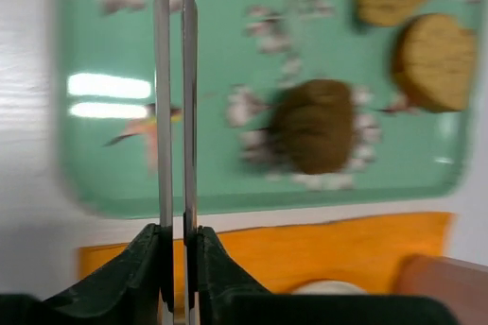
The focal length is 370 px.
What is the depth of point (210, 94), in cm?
27.2
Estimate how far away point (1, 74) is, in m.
0.210
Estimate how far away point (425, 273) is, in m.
0.386
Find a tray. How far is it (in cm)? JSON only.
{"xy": [269, 38], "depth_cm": 28.9}
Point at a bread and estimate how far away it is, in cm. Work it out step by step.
Location: (434, 54)
Opposite edges: (425, 108), (443, 14)
Size in pixels = sqrt((443 - 425)**2 + (108 - 14)**2) = 96 px
Real size ~ 8.8 cm
Depth = focal length * real size / size in pixels = 370 * 8.8 / 96 = 33.9 cm
